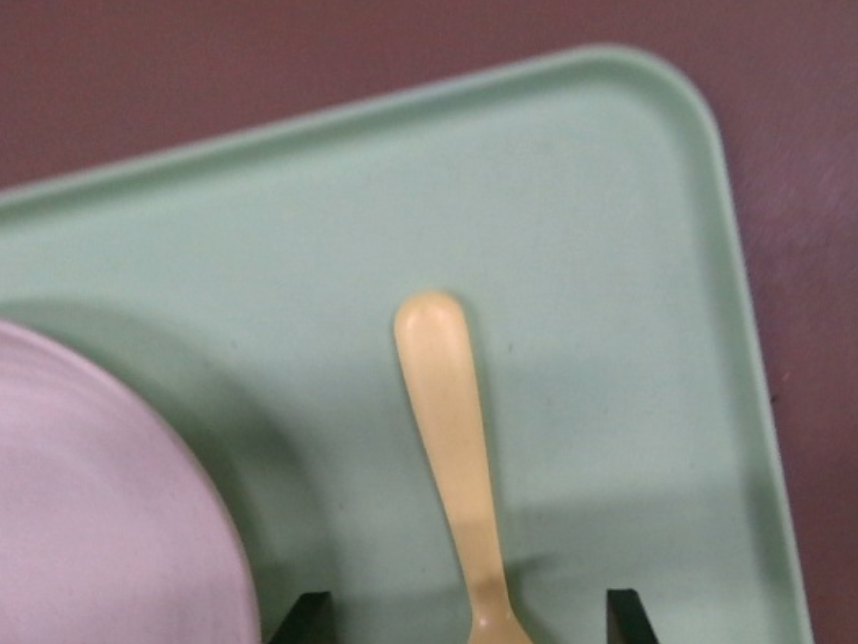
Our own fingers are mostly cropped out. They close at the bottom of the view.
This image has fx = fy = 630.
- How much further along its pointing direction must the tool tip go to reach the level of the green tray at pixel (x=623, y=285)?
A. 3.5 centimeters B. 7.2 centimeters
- A. 3.5 centimeters
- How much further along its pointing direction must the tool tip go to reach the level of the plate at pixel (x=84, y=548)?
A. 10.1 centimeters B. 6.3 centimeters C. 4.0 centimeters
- C. 4.0 centimeters
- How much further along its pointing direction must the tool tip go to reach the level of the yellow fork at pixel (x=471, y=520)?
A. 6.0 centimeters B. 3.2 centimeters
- B. 3.2 centimeters
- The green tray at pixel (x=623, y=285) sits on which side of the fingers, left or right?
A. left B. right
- B. right
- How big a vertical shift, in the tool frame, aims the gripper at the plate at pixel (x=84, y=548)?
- 0.3 centimeters up
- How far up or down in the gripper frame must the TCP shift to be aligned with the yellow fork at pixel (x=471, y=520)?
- 1.5 centimeters up
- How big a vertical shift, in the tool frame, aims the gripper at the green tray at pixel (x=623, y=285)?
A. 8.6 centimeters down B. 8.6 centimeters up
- B. 8.6 centimeters up
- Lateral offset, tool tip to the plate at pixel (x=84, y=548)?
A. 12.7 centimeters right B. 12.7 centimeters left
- B. 12.7 centimeters left
